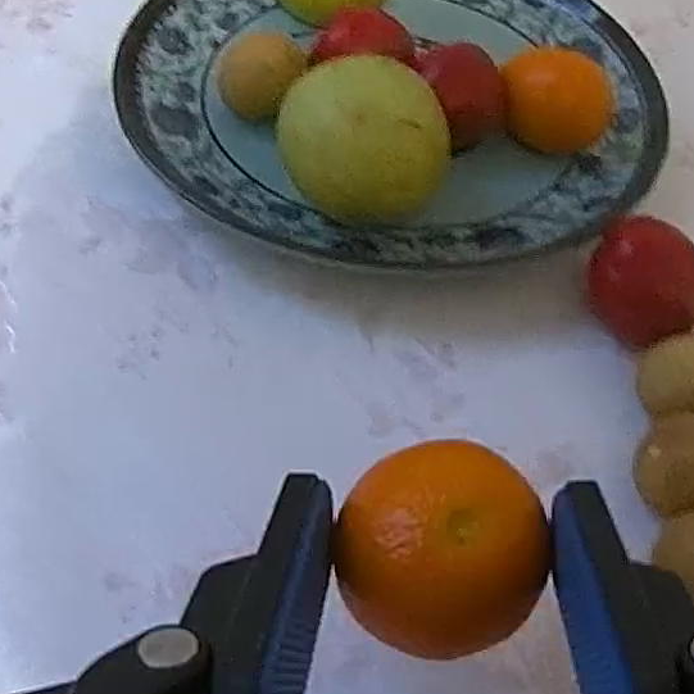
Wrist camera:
Query: Which horizontal direction does the orange near column 441, row 545 take toward the red fruit near column 648, row 280 in this image, right or left?
Result: right
Query: With the camera as the reference point, is the red fruit near column 648, row 280 farther or closer than the orange near column 441, row 545?
Result: farther
Query: From the viewpoint of the camera, is the red fruit near column 648, row 280 to the right or left of the blue-patterned plate near column 506, row 204?
Result: right
Query: Is a gripper opening of 0.02 metres too small to fit around the red fruit near column 648, row 280?
Result: yep
Query: The blue-patterned plate near column 506, row 204 stays put; to reach it, must the orange near column 441, row 545 move farther from the camera or closer to it?
Result: farther
